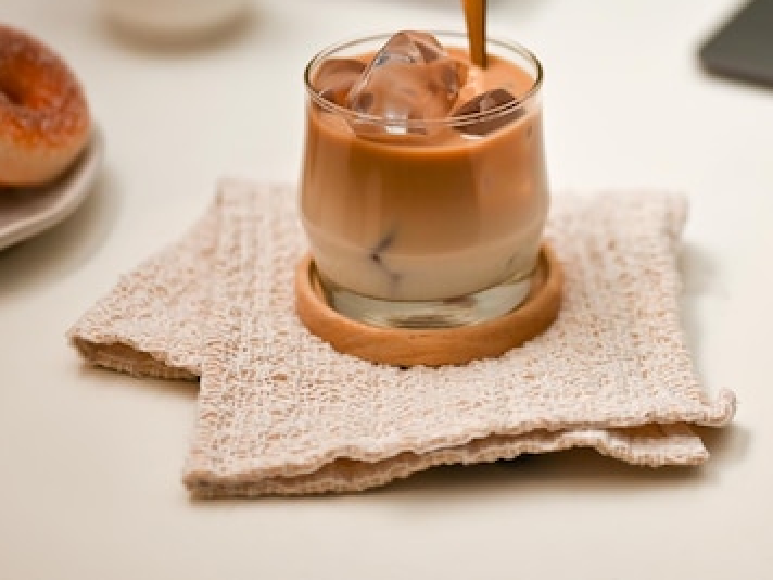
Q1. Depth to the glass of iced latte, please. Report lengths in cm.
A1. 73.8 centimeters

Q2. Depth to the beige textured cloth, please. Report lengths in cm.
A2. 73.6 centimeters

Q3. Depth to the wooden coaster, please. Report lengths in cm.
A3. 75.8 centimeters

Q4. Depth to the spot at <159, 77>, please. Report lengths in cm.
A4. 96.2 centimeters

Q5. Depth to the spot at <11, 146>, please. Report lengths in cm.
A5. 81.1 centimeters

